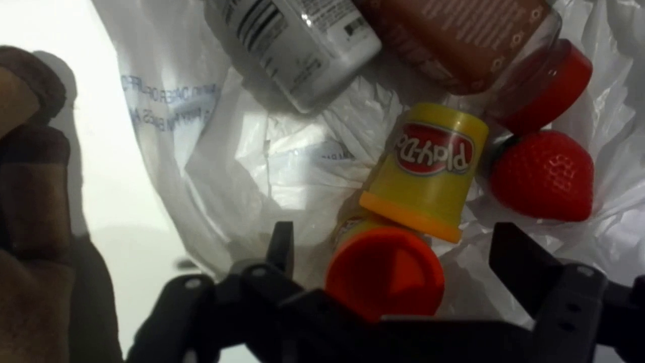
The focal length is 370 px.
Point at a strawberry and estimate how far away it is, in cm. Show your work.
Pixel: (544, 176)
Edges: (537, 218), (547, 131)
Apparent size = √((547 - 537)² + (218 - 131)²) = 88 px
Actual size ≈ 4.2 cm
Depth = focal length · actual size / apparent size = 370 · 4.2 / 88 = 17.7 cm
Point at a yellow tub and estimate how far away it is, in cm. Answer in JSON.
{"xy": [429, 171], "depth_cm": 16.3}
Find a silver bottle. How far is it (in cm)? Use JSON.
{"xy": [298, 51], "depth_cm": 14.2}
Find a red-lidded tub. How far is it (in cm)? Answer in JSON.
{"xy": [385, 275], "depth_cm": 15.9}
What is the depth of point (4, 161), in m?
0.166
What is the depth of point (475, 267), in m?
0.213
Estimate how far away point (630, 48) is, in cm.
18.7
